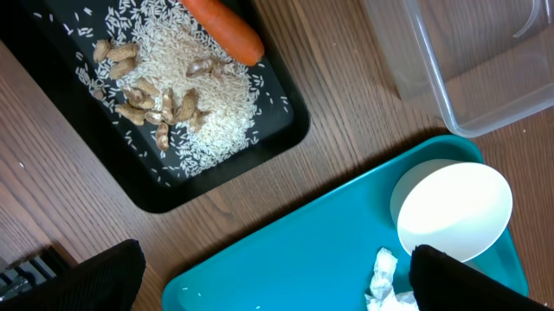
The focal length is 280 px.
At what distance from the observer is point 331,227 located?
334mm

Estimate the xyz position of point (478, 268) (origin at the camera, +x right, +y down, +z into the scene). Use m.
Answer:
(0.268, 0.150, 0.372)

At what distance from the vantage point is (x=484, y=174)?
27.5cm

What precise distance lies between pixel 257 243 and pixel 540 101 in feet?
0.956

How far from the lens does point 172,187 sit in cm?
30.5

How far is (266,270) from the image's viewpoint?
0.349 m

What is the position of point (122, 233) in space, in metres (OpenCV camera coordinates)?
(-0.180, 0.090, 0.323)

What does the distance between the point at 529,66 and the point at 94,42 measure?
43.3 cm

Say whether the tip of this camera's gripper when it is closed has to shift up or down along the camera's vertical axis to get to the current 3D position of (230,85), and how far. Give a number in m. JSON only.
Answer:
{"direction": "up", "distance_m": 0.102}

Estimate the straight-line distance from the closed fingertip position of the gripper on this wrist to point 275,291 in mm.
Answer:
300

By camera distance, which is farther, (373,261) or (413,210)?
(373,261)

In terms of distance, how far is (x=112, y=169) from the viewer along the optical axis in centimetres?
25.8

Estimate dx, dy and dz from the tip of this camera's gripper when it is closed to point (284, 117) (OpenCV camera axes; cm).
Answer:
(0.7, -7.3, 19.3)

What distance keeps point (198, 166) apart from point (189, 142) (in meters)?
0.027

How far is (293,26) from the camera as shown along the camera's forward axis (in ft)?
0.858

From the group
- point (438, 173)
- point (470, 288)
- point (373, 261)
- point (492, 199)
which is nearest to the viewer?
point (470, 288)

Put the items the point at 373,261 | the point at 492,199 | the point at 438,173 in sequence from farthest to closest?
the point at 373,261 → the point at 492,199 → the point at 438,173

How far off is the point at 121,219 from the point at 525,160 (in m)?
0.473

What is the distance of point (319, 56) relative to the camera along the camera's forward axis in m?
0.272

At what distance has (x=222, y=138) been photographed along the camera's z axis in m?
0.288

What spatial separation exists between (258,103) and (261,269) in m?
0.204

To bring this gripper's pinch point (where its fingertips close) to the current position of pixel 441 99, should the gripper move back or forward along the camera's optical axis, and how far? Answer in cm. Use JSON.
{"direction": "forward", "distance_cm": 10.0}

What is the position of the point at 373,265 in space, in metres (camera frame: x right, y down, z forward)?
(0.121, 0.139, 0.356)

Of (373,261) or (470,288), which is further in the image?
(373,261)

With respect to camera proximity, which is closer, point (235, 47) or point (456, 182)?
point (235, 47)

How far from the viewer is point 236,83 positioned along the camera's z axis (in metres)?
0.269

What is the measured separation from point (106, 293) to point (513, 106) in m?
0.275
